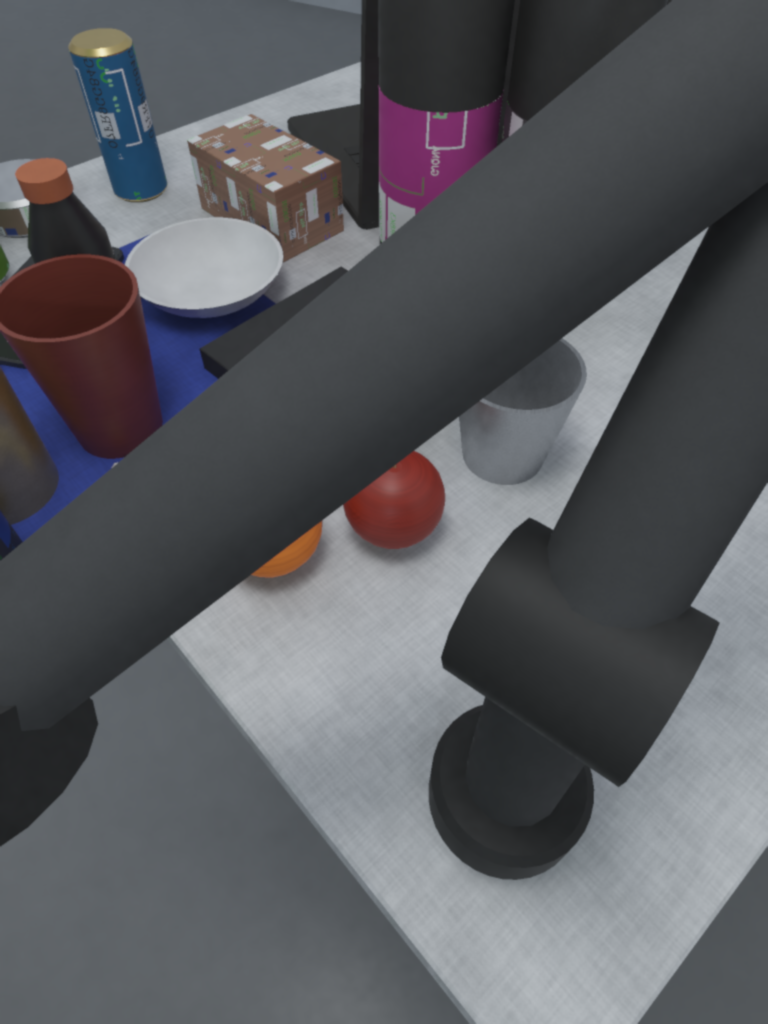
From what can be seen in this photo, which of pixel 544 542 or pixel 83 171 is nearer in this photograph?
pixel 544 542

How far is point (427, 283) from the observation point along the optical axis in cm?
15.3

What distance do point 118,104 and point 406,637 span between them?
1.763 ft

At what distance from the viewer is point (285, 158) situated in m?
0.616

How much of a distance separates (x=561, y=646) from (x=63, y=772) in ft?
0.502

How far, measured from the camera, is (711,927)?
43.72 inches

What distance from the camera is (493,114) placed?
0.493 m

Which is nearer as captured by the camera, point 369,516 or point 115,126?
point 369,516

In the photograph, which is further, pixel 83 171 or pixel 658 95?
pixel 83 171

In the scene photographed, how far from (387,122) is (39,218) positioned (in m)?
0.242

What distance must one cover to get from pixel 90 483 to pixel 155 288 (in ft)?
0.664

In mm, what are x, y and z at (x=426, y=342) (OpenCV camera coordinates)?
(9, -37, 155)

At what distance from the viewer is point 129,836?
1190 millimetres

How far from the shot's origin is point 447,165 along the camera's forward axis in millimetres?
504

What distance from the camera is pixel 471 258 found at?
0.151 m

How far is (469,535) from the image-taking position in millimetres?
456

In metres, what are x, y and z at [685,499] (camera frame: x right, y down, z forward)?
(0.077, -0.003, 0.181)

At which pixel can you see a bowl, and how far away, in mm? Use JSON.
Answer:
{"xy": [205, 266], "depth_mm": 623}
